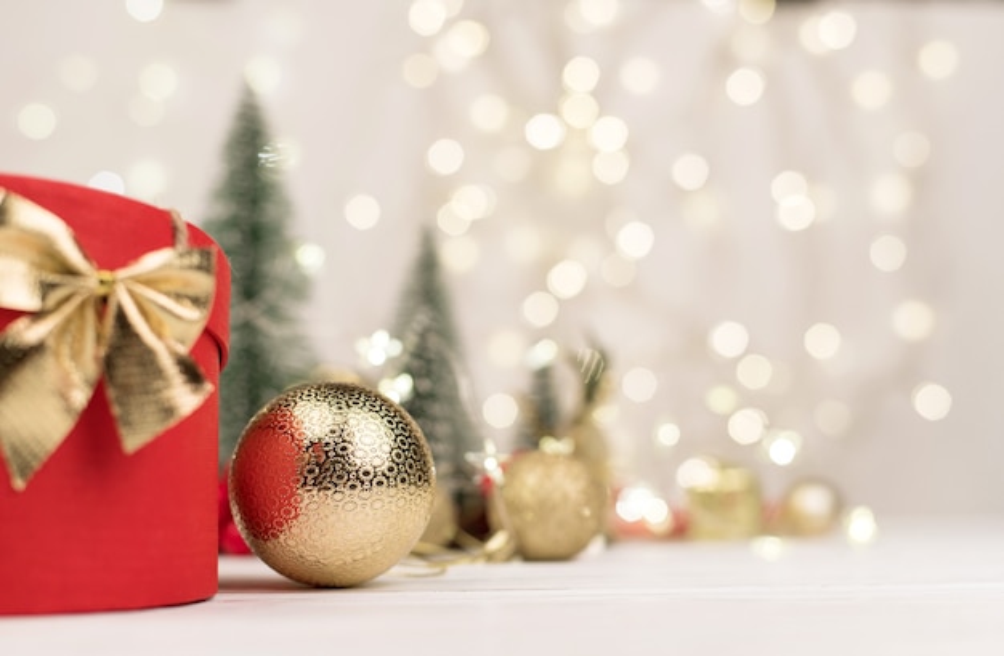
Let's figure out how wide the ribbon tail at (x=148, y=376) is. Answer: approx. 0.9 inches
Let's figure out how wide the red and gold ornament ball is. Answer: approx. 2.4 inches
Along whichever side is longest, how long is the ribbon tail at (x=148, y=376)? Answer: approx. 1.5 inches
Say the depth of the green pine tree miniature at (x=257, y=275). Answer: approx. 30.1 inches
